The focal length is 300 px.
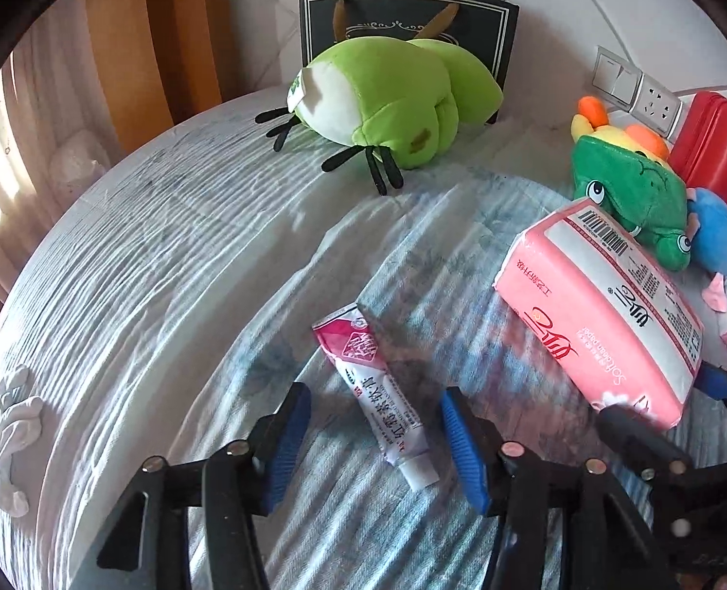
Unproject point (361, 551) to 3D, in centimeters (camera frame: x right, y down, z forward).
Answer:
(-0.2, 9.8, 8.3)

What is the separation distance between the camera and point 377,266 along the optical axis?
166mm

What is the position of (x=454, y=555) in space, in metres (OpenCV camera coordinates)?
(0.035, 0.102, 0.080)

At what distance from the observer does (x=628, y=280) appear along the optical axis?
0.10m

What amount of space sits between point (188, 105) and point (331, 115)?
501 millimetres

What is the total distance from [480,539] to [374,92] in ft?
0.84

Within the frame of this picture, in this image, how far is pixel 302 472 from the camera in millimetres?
103

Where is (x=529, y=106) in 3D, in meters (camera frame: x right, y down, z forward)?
(0.258, -0.307, 0.350)

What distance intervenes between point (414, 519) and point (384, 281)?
4.61 inches

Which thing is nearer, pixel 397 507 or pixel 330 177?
pixel 397 507

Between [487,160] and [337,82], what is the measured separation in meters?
0.16

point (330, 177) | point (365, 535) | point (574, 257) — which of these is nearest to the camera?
point (365, 535)

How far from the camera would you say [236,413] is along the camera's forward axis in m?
0.12

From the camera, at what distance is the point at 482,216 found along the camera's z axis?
0.635 ft

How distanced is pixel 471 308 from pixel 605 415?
88 mm

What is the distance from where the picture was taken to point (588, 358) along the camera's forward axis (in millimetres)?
105

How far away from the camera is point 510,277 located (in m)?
0.14

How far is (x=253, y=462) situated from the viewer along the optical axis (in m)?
0.07

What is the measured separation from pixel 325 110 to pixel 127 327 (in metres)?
0.20

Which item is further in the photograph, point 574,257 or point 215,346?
point 215,346

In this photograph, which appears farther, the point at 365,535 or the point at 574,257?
the point at 574,257

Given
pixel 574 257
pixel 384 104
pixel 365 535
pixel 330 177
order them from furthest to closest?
pixel 330 177, pixel 384 104, pixel 574 257, pixel 365 535

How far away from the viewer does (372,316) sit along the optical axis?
147 mm
